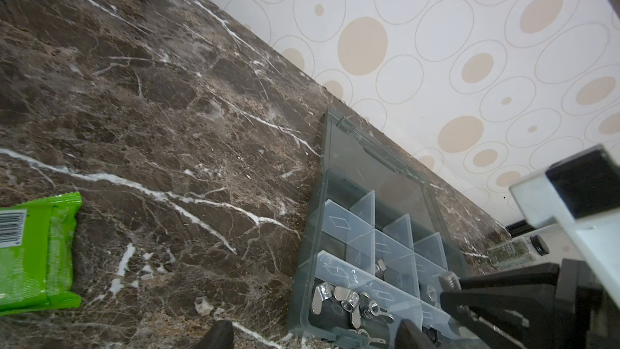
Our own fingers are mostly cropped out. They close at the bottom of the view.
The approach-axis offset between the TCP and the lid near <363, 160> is 40 centimetres.
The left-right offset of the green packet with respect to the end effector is 18 centimetres left.
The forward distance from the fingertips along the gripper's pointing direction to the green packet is 7 centimetres.
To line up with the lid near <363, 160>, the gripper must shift right.
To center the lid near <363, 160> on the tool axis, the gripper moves 11 centimetres right and 6 centimetres down.
